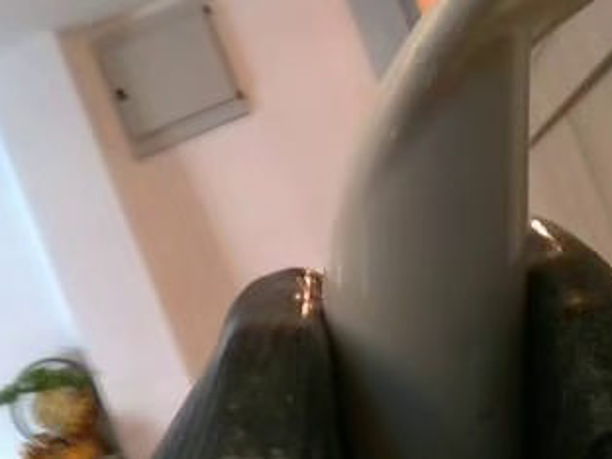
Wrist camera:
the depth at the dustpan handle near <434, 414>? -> About 0.072 m from the camera.
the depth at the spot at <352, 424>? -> About 0.076 m from the camera.
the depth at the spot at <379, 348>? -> About 0.073 m from the camera.
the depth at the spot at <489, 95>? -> About 0.066 m from the camera.
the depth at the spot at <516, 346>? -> About 0.072 m from the camera.
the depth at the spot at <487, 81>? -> About 0.065 m from the camera.
